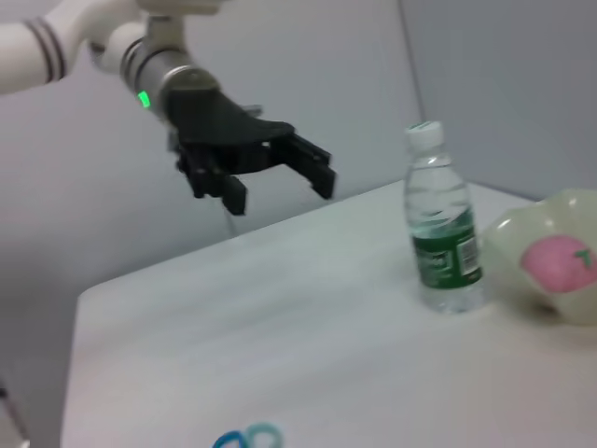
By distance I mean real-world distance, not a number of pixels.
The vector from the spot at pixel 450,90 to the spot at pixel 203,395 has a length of 57.1 centimeters.
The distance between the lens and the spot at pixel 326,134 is 92.7 centimeters.
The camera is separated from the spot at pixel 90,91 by 81.1 centimeters.
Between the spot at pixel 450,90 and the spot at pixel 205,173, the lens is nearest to the spot at pixel 205,173.
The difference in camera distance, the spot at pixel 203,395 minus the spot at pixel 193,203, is -39.1 centimeters.
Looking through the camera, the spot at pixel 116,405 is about 53.4 centimeters away.
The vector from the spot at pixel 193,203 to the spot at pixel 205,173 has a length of 51.2 centimeters.
